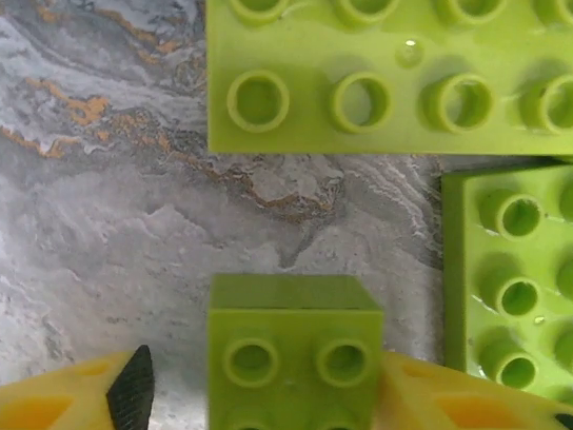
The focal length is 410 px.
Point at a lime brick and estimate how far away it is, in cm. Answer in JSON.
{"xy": [296, 338], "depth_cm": 7.4}
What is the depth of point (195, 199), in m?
0.087
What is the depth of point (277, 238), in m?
0.090
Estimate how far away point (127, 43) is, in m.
0.081
